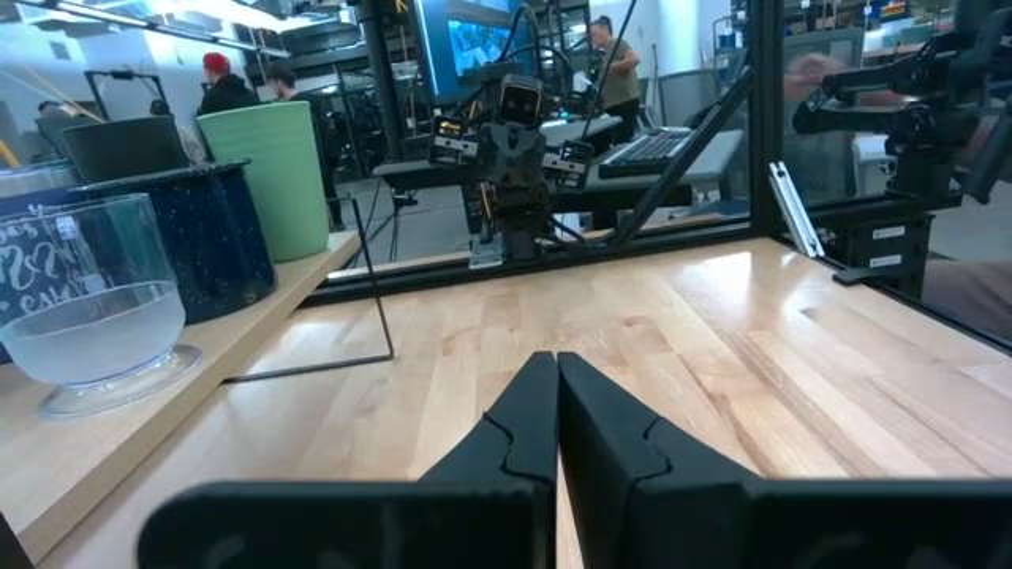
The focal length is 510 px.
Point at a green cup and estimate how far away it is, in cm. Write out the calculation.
Location: (261, 133)
Edges: (252, 108), (279, 260)
Apparent span = √((279 − 252)² + (260 − 108)²) = 154 px
Real span ≈ 12.1 cm
Distance = focal length × real span ÷ apparent span = 510 × 12.1 ÷ 154 = 40.1 cm
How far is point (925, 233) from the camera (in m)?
0.749
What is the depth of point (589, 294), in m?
0.649
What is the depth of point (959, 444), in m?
0.315
